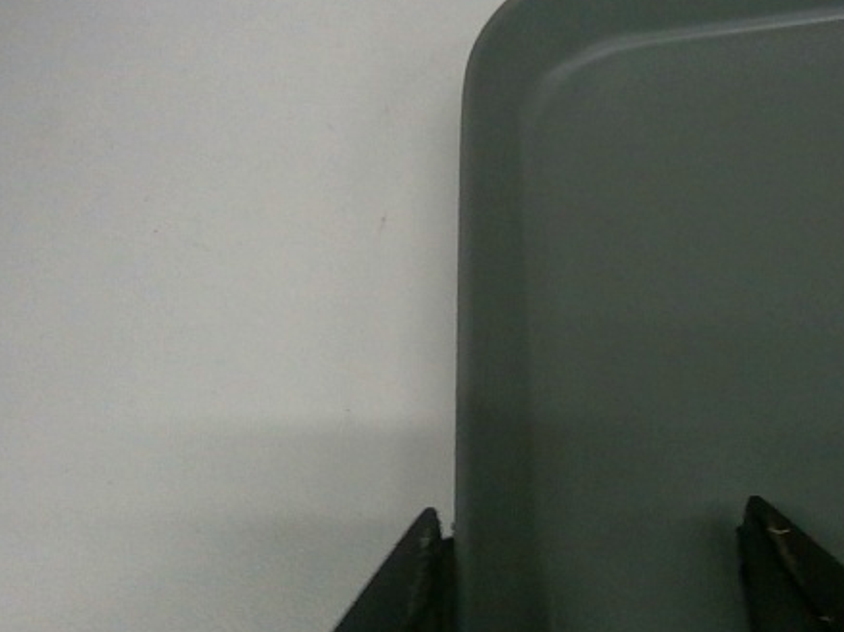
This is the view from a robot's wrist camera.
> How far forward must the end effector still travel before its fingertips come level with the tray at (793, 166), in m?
~0.058 m
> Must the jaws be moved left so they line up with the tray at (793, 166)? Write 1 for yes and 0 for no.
0
